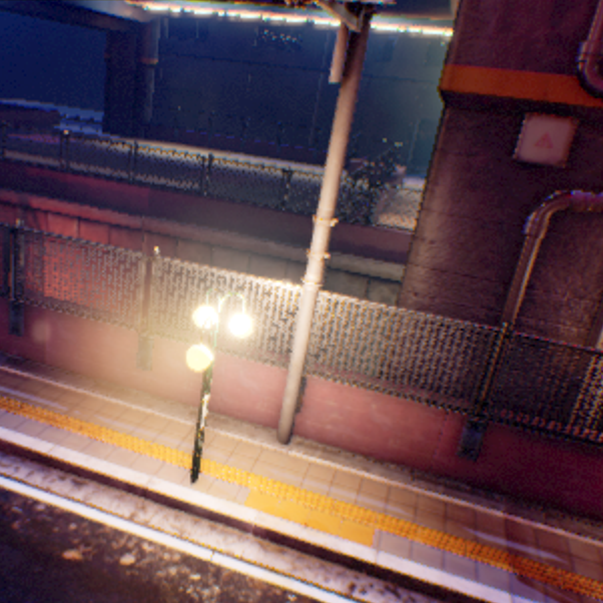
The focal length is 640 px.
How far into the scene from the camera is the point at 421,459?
8.88 m

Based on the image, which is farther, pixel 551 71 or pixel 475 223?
pixel 475 223

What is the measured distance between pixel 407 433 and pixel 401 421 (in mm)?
187

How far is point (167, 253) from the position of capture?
66.7 ft

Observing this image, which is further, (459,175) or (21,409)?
(459,175)

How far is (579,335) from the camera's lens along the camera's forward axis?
31.3 ft

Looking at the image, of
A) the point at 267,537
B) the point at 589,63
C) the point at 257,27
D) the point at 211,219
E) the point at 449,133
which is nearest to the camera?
the point at 267,537

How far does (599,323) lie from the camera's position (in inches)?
359

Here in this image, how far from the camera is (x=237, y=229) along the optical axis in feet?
65.1

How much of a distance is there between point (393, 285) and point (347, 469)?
10989 millimetres

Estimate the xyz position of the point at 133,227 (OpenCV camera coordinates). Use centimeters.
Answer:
(-550, -235, 2014)

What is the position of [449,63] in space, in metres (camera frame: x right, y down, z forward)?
(1.83, -3.08, 9.03)

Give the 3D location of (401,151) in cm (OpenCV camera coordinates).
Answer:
(688, -1092, 5004)

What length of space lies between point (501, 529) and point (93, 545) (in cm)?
485

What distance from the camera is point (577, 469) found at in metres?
8.49

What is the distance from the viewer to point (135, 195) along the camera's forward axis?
20.2 metres

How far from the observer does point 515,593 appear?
7.03 metres

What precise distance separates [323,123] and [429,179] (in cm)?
4375

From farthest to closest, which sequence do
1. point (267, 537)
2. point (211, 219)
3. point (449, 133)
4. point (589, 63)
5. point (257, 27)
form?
point (257, 27) → point (211, 219) → point (449, 133) → point (589, 63) → point (267, 537)

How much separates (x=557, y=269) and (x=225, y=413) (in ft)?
16.3

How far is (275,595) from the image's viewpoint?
21.3 ft

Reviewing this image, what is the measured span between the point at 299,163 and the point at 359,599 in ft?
119

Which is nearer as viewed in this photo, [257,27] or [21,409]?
[21,409]
